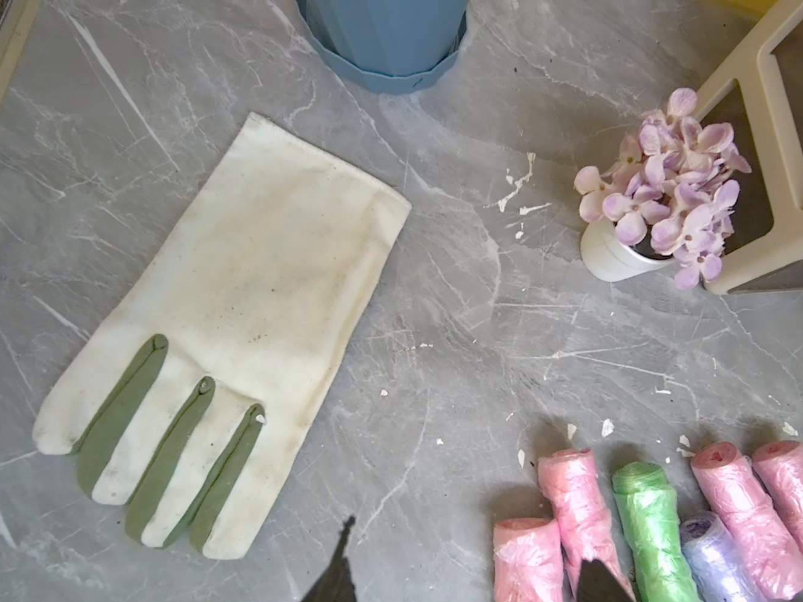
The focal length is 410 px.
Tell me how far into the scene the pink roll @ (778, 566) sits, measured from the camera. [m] The depth is 0.280 m.
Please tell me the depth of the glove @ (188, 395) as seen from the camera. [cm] Maybe 24.7 cm.
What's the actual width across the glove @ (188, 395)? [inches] It measures about 5.2 in.
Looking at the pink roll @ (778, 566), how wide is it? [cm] Best guess: 3.2 cm.
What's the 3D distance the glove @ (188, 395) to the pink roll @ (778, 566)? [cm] I get 40.2 cm.
